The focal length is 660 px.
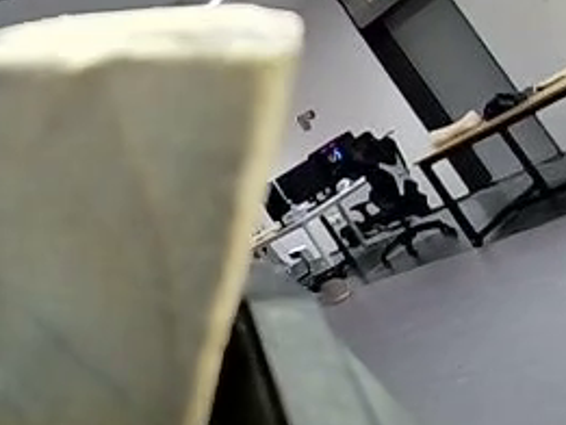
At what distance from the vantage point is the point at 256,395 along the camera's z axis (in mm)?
67

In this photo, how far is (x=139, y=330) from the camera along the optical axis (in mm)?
61

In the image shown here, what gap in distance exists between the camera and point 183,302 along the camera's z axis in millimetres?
61

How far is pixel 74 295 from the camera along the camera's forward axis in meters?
0.059

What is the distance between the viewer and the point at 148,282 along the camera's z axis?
6.0 cm

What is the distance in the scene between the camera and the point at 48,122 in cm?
5.5

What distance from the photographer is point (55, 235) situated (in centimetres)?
5.7

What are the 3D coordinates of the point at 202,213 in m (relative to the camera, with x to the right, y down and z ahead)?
(-0.007, 0.000, 0.059)

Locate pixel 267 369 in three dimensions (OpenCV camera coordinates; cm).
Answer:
(-0.2, 1.6, 6.7)

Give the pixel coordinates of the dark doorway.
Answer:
(426,68)

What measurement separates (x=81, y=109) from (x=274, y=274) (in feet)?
0.105

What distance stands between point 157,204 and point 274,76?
0.60 inches

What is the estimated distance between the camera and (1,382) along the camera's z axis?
0.059m

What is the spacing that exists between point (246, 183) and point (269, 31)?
0.54 inches
